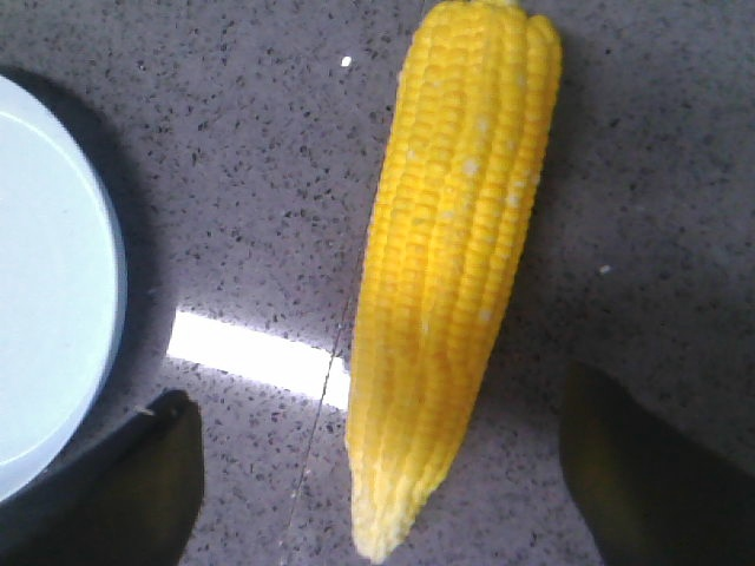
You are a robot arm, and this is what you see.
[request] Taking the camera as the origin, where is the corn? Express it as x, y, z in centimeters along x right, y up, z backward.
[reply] (3.1, 5.5, -17.3)
